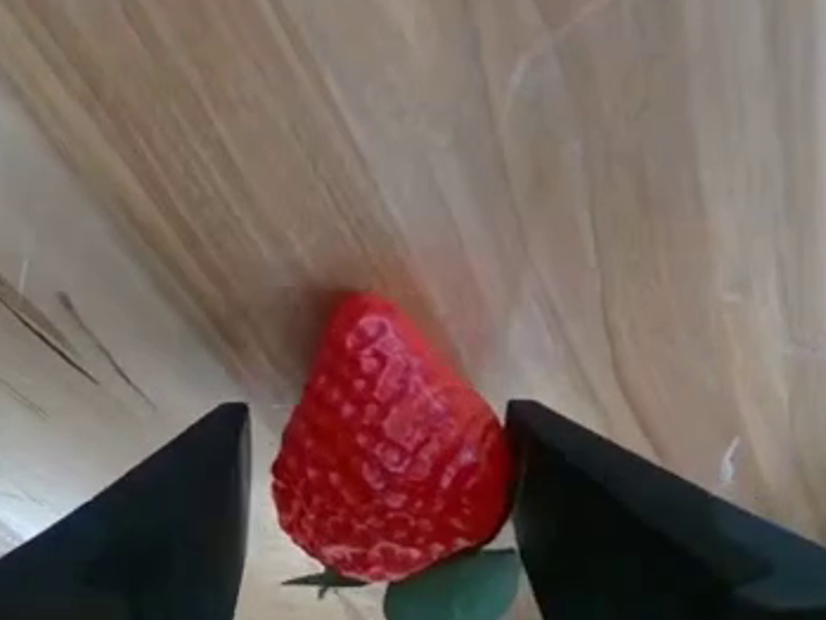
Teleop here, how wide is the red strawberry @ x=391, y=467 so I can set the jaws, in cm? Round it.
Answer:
3 cm.
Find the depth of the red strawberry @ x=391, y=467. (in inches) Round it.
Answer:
4 in.
